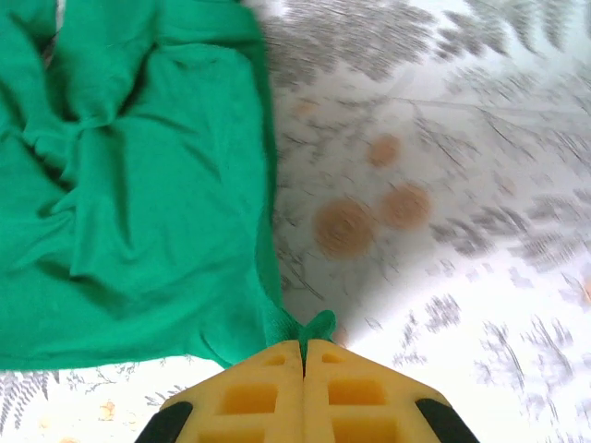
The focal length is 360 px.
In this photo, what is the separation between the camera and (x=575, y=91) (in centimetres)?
19.3

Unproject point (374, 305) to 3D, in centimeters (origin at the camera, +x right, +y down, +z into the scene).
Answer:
(4.6, 5.0, 21.7)

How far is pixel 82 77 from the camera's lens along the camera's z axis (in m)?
0.316

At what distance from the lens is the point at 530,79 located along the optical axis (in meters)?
0.202

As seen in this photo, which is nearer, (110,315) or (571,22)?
(571,22)

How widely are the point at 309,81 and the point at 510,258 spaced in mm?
171

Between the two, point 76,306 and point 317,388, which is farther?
point 76,306

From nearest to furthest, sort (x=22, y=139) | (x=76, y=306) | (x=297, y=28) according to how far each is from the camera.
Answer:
(x=297, y=28), (x=76, y=306), (x=22, y=139)

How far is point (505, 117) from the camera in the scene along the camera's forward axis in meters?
0.204

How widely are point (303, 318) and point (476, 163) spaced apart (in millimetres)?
140

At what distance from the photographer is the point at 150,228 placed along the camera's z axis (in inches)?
11.18

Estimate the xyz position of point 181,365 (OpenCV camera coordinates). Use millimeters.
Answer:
(-85, 105, 261)

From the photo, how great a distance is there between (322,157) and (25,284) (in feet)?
0.929

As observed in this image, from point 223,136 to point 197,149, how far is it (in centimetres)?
2.9

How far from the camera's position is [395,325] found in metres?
0.211

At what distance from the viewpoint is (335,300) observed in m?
0.226

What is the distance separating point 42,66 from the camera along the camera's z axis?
13.40 inches

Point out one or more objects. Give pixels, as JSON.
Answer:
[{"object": "green tuft", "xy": [314, 328]}]
